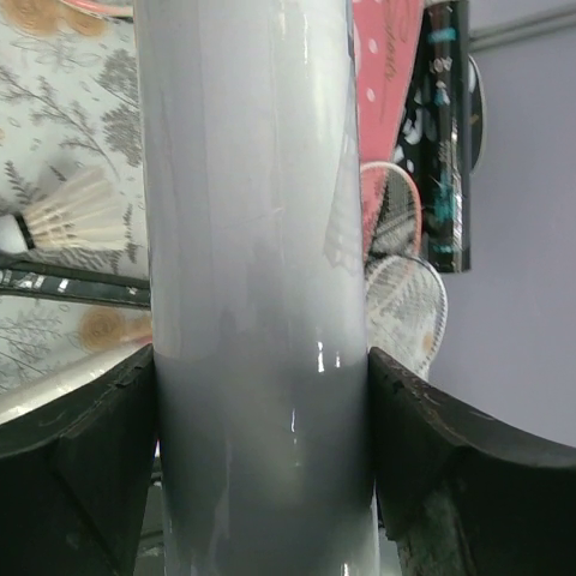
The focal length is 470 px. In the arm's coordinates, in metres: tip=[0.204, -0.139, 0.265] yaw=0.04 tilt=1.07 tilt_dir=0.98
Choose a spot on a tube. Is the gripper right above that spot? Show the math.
Tube: at (247, 83)
Going straight down, the gripper lands at: (6, 297)
Gap right in the picture ~ -0.029 m (as if seen from straight overhead; perspective puts the point's pixel right of the landing spot)
Gap up in the picture ~ 0.071 m
Picture right, in the arm's axes = (cos(yaw), sin(yaw)) = (cos(0.04), sin(0.04)) = (0.999, 0.040)
Picture up, in the arm's axes = (-sin(yaw), cos(yaw)) = (-0.040, 0.999)
Move = gap right * picture right + gap up * picture up = -0.029 * (0.999, 0.040) + 0.071 * (-0.040, 0.999) = (-0.032, 0.070) m
New position = tip + move = (0.204, -0.139) + (-0.032, 0.070) = (0.172, -0.069) m
Distance to move = sqrt((-0.032)**2 + 0.070**2) = 0.077 m
Lined up (within 0.02 m)? 0.077 >= 0.02, so no
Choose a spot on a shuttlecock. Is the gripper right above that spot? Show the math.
Shuttlecock: at (82, 216)
Going straight down, the gripper lands at: (6, 297)
Gap right in the picture ~ 0.041 m
Gap up in the picture ~ 0.054 m
Picture right, in the arm's axes = (cos(yaw), sin(yaw)) = (cos(0.04), sin(0.04)) = (0.999, 0.040)
Picture up, in the arm's axes = (-sin(yaw), cos(yaw)) = (-0.040, 0.999)
Move = gap right * picture right + gap up * picture up = 0.041 * (0.999, 0.040) + 0.054 * (-0.040, 0.999) = (0.039, 0.056) m
New position = tip + move = (0.204, -0.139) + (0.039, 0.056) = (0.243, -0.083) m
Distance to move = sqrt(0.039**2 + 0.056**2) = 0.068 m
Lined up (within 0.02 m)? 0.068 >= 0.02, so no
